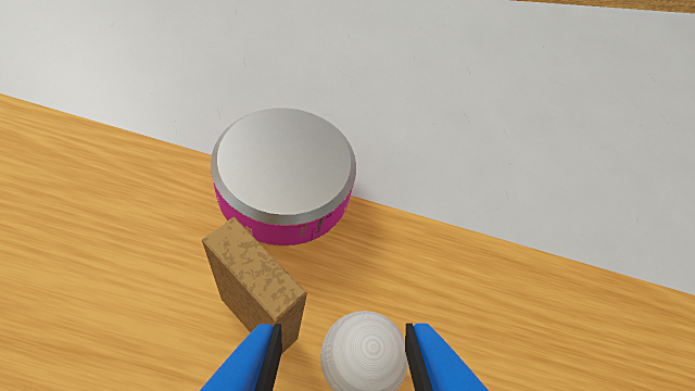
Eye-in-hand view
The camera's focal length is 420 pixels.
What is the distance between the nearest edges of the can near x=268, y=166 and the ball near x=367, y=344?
52 millimeters.
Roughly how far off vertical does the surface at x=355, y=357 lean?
65 deg.
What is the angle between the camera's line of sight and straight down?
33 deg.
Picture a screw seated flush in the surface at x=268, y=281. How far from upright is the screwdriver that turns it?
0 deg.
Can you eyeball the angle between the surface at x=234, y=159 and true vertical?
90 deg.
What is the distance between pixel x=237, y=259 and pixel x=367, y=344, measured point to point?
71 millimeters.
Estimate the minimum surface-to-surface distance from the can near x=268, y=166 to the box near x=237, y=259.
24 millimeters.
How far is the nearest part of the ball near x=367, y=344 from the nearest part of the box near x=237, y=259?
13 millimeters.
